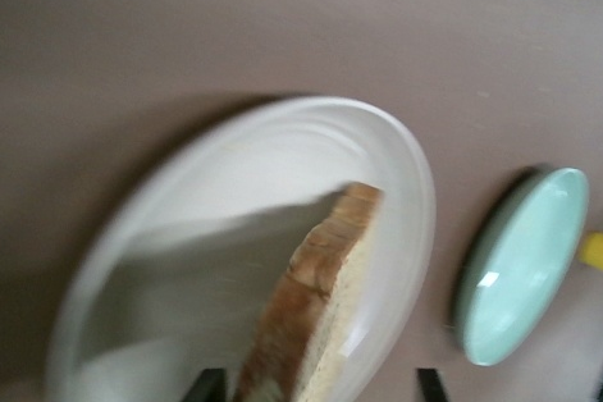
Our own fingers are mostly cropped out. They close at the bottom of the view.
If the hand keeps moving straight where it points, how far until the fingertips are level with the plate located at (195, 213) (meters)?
0.039 meters
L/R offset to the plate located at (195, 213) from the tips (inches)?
left: 2.1 inches
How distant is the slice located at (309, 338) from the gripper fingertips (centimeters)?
3.0 centimeters
